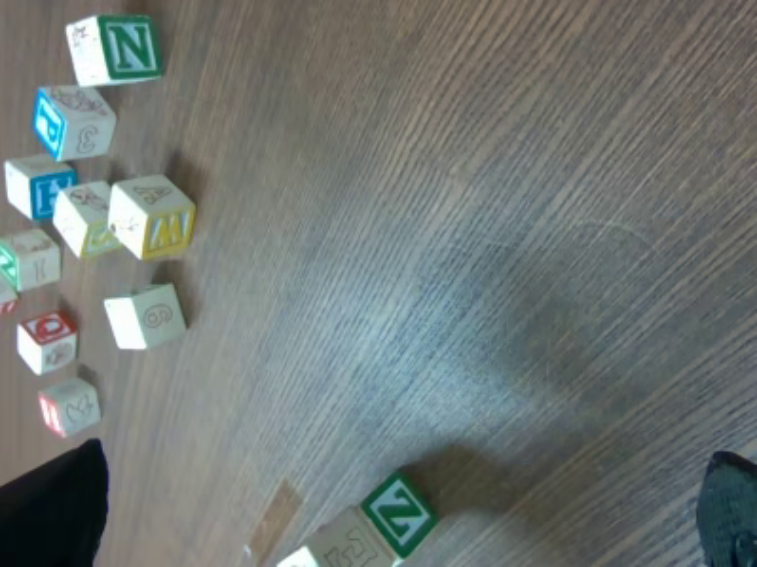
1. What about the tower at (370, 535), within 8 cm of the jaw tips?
No
